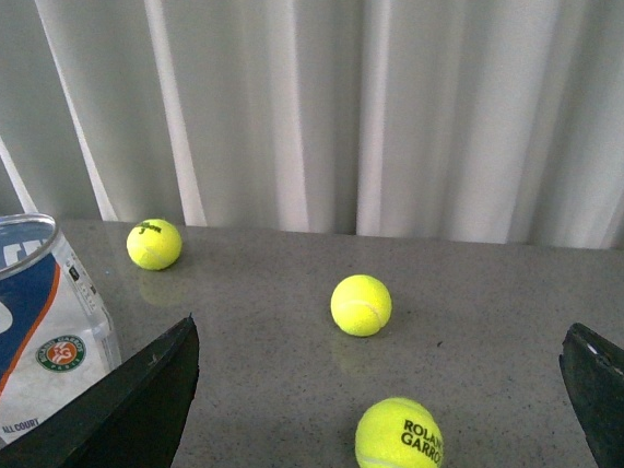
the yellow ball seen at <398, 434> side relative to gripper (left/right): Right
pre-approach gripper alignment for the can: Left 18.4 centimeters, then down 11.5 centimeters
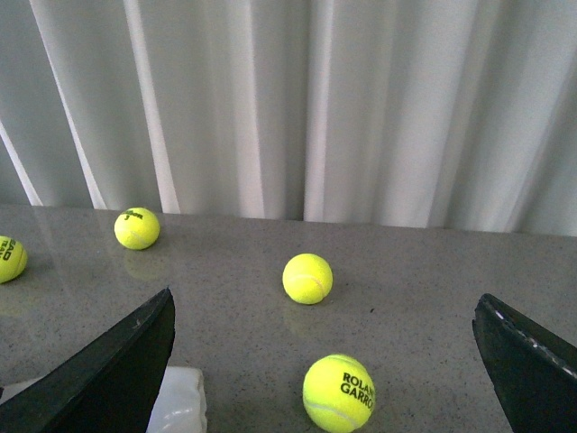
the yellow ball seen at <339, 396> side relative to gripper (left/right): Right
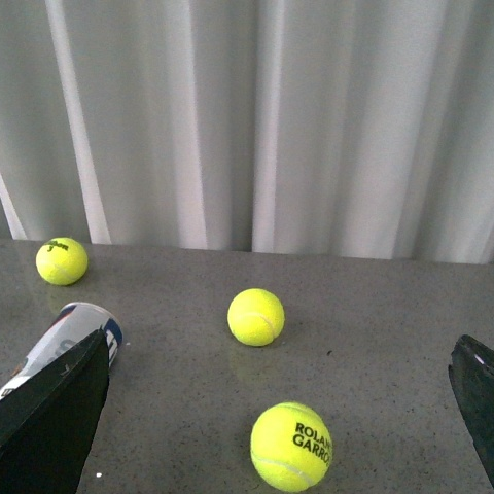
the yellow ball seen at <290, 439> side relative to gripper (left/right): Right
